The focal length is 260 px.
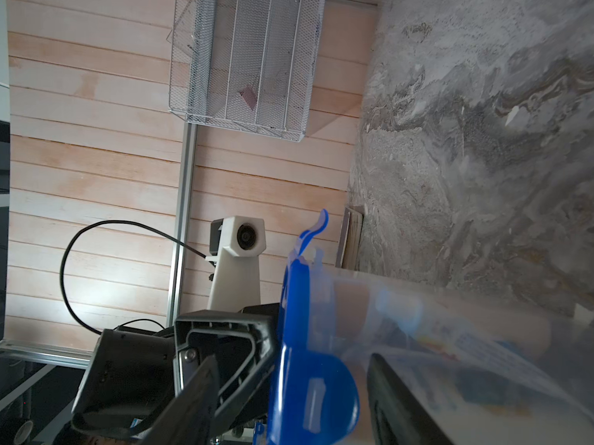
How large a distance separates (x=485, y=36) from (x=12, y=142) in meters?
1.039

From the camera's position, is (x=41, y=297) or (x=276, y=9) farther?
(x=41, y=297)

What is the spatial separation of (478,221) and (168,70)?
2.507ft

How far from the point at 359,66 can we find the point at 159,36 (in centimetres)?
51.9

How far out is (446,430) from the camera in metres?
0.102

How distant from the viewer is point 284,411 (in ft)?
0.310

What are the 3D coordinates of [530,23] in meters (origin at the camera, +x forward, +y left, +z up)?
(0.180, -0.161, 0.128)

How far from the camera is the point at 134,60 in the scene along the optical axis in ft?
2.189

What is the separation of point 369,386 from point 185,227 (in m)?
0.701

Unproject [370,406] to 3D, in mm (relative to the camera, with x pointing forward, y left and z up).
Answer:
(95, -27, -63)

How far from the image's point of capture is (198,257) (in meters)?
0.737

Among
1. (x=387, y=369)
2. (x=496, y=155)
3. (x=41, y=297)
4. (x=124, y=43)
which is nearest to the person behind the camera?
(x=387, y=369)

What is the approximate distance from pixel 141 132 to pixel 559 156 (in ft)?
2.652

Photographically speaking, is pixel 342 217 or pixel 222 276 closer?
pixel 222 276

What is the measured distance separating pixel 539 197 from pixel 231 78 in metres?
0.626

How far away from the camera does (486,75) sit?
216mm

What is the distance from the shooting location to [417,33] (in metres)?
0.366

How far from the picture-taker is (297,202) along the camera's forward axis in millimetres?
734

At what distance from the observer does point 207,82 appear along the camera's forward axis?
2.047ft

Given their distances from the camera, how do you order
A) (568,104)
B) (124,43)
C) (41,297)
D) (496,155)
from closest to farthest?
(568,104)
(496,155)
(124,43)
(41,297)

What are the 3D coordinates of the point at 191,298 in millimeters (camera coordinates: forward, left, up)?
(753, 306, -207)

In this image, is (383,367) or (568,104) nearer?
(383,367)

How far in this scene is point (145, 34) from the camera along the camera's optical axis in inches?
25.93
